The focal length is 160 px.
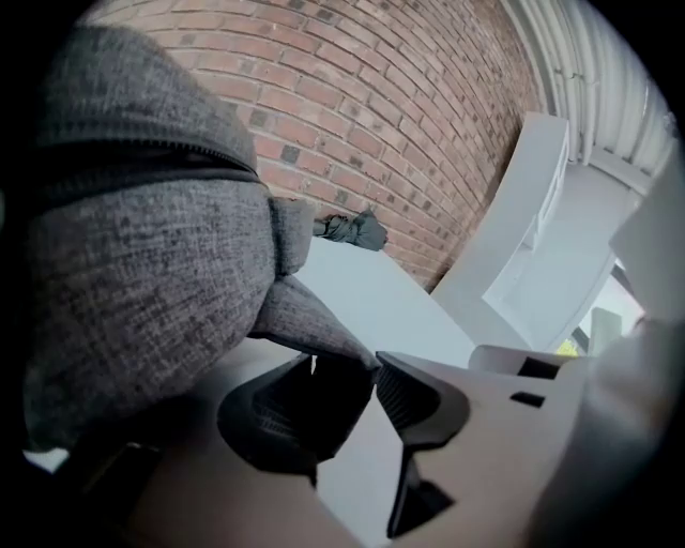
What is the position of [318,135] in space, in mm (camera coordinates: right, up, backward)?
(-58, 348, -329)

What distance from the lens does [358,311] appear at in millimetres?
240

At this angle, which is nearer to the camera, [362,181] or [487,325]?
[362,181]

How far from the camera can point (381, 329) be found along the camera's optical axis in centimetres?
22.9

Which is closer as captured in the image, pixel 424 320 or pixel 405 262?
pixel 424 320

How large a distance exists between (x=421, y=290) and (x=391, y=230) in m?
0.286

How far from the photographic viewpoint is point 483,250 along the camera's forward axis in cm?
70.0

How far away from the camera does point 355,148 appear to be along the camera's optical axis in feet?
1.243

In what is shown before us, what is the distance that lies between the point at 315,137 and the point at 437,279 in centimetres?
104.8

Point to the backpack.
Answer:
(151, 268)

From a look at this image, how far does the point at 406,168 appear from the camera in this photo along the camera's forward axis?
0.462m

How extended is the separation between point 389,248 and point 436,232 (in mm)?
284

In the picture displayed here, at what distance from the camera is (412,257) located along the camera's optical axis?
749mm

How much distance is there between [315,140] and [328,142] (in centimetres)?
3.4

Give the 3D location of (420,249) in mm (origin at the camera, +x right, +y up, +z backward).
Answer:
(384, 118, -738)

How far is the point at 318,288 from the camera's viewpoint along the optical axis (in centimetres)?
24.7

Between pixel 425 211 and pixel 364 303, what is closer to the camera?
pixel 364 303

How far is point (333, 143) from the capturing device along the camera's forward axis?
0.355m
